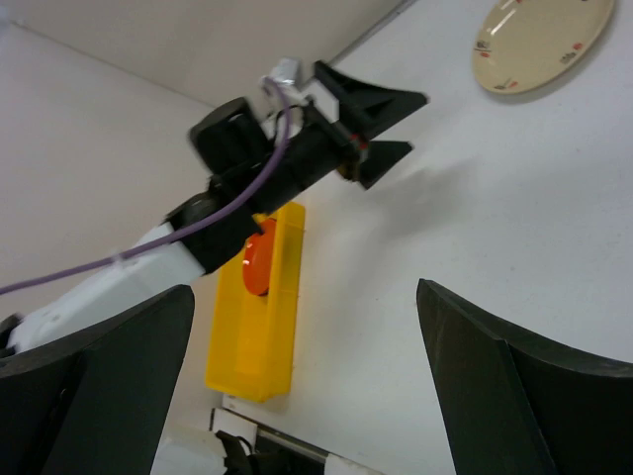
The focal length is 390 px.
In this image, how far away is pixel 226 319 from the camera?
0.837m

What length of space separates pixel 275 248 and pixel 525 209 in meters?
0.406

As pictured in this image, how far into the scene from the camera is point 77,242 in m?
0.771

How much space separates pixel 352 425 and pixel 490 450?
0.485 m

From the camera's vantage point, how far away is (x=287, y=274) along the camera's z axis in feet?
2.274

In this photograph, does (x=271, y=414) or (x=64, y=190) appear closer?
(x=271, y=414)

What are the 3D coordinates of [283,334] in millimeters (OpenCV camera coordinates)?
(-60, 161, 666)

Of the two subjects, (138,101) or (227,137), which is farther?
(138,101)

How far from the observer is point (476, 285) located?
42.8 cm

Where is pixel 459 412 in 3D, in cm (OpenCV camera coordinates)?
(3.9, 4.7, 10.6)

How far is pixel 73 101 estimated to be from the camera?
2.690 feet

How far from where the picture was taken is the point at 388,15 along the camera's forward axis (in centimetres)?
67.8

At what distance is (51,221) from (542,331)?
2.742ft

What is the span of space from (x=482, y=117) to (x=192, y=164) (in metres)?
0.698

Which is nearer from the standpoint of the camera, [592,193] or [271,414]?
[592,193]

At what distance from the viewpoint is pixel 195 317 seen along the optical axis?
34.65 inches

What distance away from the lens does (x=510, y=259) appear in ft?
1.321

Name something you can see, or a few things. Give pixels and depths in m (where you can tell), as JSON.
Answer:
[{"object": "cream plate", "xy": [539, 40], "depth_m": 0.429}, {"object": "bin", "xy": [259, 336]}]
